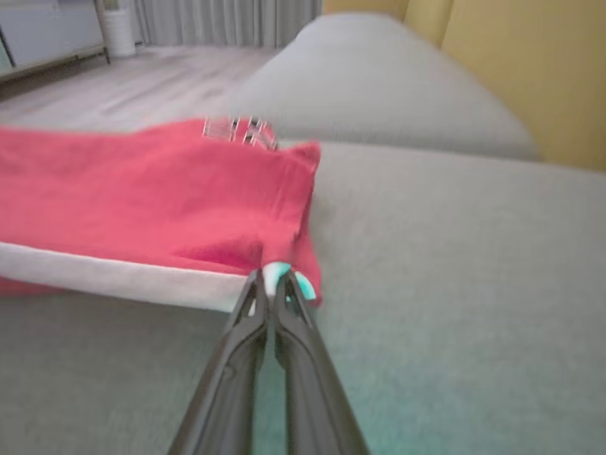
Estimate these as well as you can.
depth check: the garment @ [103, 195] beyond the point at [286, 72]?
nope
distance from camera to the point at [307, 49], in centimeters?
The camera is 91.3 centimeters from the point at [307, 49].
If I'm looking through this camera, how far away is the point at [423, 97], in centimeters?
It's roughly 57.4 centimeters from the lens.
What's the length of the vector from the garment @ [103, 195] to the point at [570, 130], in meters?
Roughly 0.624 meters in a straight line.
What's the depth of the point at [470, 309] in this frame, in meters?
Looks like 0.168 meters.
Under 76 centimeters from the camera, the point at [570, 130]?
yep
